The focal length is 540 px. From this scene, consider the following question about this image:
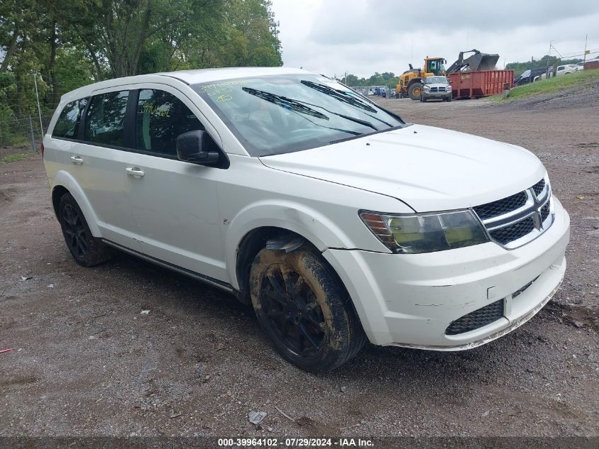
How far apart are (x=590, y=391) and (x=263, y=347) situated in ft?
6.40

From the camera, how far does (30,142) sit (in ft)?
58.2

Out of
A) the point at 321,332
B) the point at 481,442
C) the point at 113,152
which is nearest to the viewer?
the point at 481,442

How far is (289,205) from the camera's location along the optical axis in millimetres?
3021

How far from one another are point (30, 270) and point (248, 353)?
3270 mm

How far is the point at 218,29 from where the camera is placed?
93.7ft

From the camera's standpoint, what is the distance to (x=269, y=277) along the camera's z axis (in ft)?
10.8

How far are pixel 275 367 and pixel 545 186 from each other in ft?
6.66

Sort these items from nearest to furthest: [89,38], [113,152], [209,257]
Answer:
[209,257]
[113,152]
[89,38]

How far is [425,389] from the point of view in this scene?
305cm

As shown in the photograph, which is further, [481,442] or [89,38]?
[89,38]

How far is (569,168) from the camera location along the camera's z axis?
8433 mm

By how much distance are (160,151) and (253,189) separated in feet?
3.72

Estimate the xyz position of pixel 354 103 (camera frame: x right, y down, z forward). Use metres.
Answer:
(0.46, -1.00, 4.47)

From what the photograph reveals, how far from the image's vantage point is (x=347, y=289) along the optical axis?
2838mm

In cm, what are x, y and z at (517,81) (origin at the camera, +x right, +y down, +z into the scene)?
(1927, -1259, 4764)

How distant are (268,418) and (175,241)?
1.60m

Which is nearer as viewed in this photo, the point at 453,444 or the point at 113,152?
the point at 453,444

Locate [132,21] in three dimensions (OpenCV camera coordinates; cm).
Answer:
(-805, -977, 2596)

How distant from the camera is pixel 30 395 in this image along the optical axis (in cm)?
328

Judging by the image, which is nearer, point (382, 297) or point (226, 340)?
point (382, 297)

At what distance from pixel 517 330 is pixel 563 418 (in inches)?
36.7

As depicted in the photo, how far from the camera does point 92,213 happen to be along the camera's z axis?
4952mm
